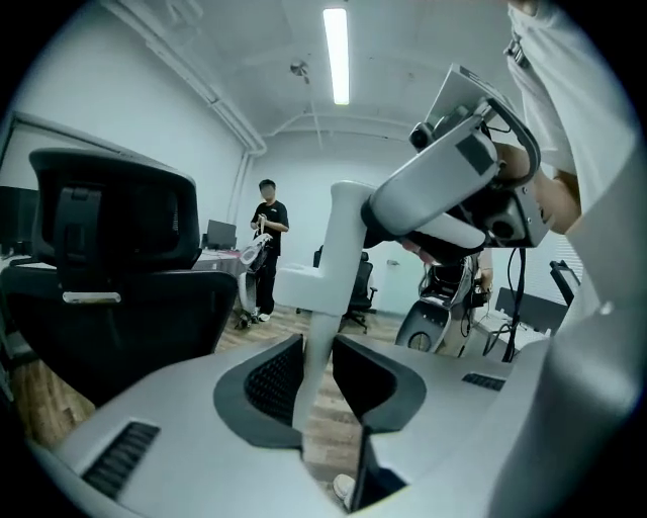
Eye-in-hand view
[request] How far off is the point at <330, 387> from whoever took this picture, in feet? Format: JSON
[reply] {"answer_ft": 3.4}
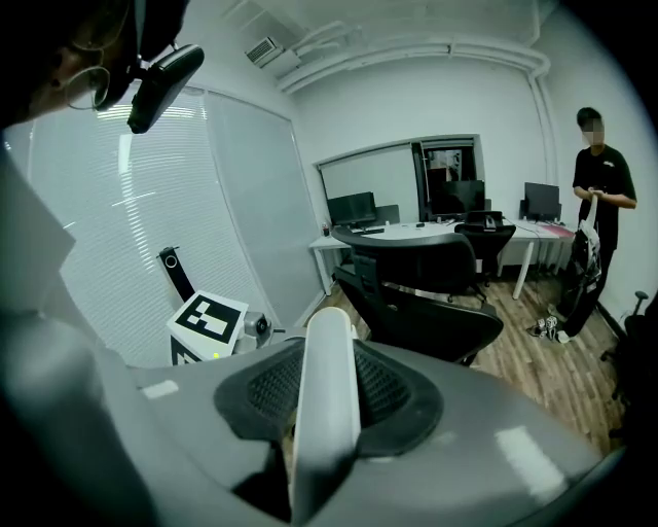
[request] How far off is the point at <290, 168> from whoever took this picture, in feet? Format: JSON
[reply] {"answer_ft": 5.2}
